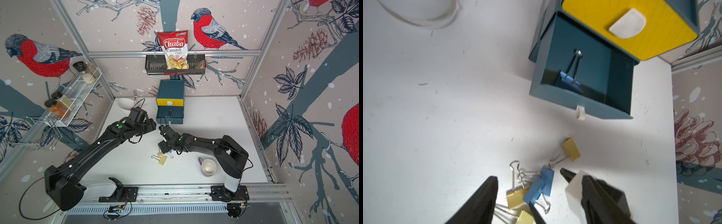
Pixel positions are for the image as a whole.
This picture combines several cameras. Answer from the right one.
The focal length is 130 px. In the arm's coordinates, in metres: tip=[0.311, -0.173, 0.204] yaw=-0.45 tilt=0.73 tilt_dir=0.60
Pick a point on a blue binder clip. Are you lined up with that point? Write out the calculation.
Blue binder clip: pixel (569, 83)
Spot straight below the gripper: (503, 147)
Offset right in the picture ≈ 0.098 m
Offset up in the picture ≈ 0.114 m
Picture right, in the arm's axes = (cos(yaw), sin(yaw)) = (cos(-0.45), sin(-0.45)) = (0.900, -0.435)
Picture up, in the arm's axes = (-sin(yaw), cos(yaw)) = (0.435, 0.900)
Move = offset right · picture right + offset up · picture up = 0.098 · (0.900, -0.435) + 0.114 · (0.435, 0.900) = (0.138, 0.060) m
Goal = tip + move = (0.311, -0.173) + (0.138, 0.060) = (0.449, -0.113) m
Length of the move = √(0.138² + 0.060²) = 0.150 m
Lined up (within 0.02 m)? 0.150 ≥ 0.02, so no
